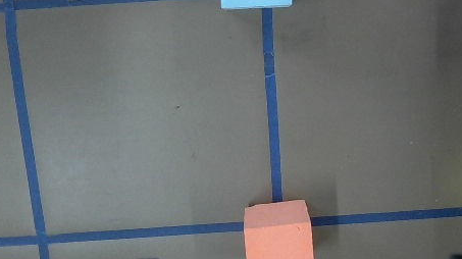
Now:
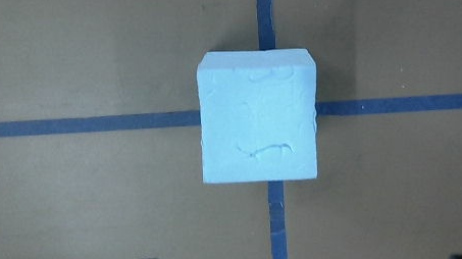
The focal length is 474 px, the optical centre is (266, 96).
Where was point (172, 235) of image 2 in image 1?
[198, 77]
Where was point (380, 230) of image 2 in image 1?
[341, 74]
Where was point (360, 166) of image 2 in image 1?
[325, 26]
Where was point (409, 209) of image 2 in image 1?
[359, 57]
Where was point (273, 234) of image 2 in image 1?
[267, 76]
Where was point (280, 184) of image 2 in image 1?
[271, 38]
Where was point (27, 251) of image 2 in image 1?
[96, 90]
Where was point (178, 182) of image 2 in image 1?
[202, 37]
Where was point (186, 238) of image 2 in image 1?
[207, 79]
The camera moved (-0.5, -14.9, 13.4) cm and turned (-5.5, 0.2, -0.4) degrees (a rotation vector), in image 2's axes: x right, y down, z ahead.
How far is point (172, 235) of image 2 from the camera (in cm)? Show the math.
Same point in image 1: (198, 77)
Lens distortion: small
Corrected for the turn = (198, 77) rotated by (5.5, -0.2, 0.4) degrees = (196, 31)
Disparity in y = 31 - 235 = -204 px
Pixels from centre = 31 - 96 = -65 px
Depth = (focal length * move down - pixels from centre * move ahead) / disparity = (474 * (-14.9) - (-65) * 13.4) / (-204) = (-7062.6 - (-871)) / (-204) = -6191.6 / (-204) = 30.4 cm
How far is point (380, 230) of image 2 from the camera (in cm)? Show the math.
Same point in image 1: (341, 74)
Lens distortion: small
Corrected for the turn = (341, 74) rotated by (5.5, -0.2, 0.4) degrees = (340, 29)
Disparity in y = 29 - 230 = -201 px
Pixels from centre = 29 - 96 = -67 px
Depth = (focal length * move down - pixels from centre * move ahead) / disparity = (474 * (-14.9) - (-67) * 13.4) / (-201) = (-7062.6 - (-897.8)) / (-201) = -6164.8 / (-201) = 30.7 cm
